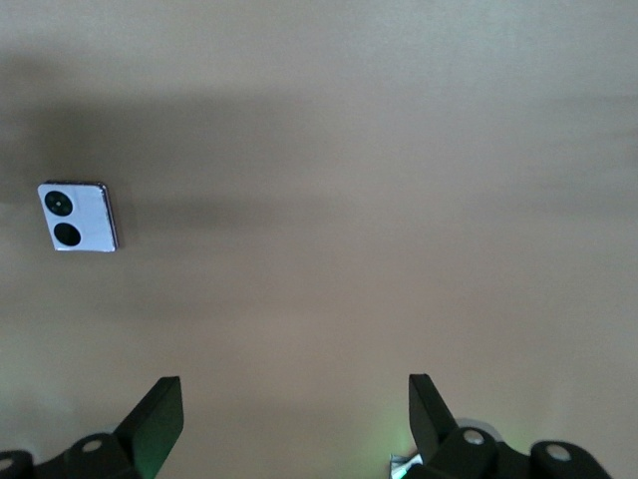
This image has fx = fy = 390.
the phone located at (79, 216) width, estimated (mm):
78
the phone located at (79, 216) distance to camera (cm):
45.1
